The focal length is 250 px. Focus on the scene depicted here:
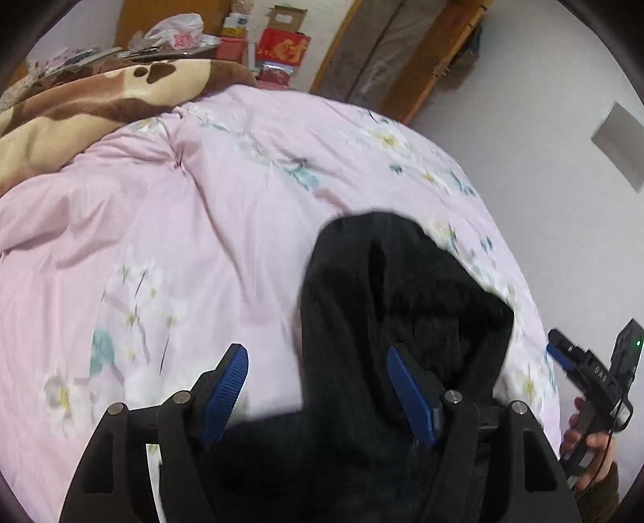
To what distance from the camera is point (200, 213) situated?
0.28 m

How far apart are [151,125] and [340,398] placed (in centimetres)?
50.6

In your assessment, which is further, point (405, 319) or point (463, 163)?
point (463, 163)

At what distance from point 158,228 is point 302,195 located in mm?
195

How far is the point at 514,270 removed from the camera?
454 mm

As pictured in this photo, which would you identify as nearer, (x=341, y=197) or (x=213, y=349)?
(x=213, y=349)

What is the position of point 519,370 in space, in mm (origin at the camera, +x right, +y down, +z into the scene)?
(357, 161, 311)

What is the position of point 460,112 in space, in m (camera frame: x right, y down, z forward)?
(1.073, -1.276, 1.323)

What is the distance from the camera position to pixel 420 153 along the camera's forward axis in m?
0.65

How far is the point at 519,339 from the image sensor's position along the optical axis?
1.139 ft

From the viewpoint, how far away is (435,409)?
6.4 centimetres

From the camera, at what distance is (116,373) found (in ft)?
0.49

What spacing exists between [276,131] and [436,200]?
38.5 cm

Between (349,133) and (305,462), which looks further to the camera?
(349,133)

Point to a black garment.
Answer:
(386, 305)

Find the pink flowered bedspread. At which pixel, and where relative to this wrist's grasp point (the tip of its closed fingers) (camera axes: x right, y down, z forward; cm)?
(181, 225), offset (-16.5, -10.1, 13.0)

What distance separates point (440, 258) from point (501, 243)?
378 mm

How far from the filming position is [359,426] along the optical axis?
18.4cm

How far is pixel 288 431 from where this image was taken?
0.577 ft

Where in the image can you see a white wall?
(543, 160)
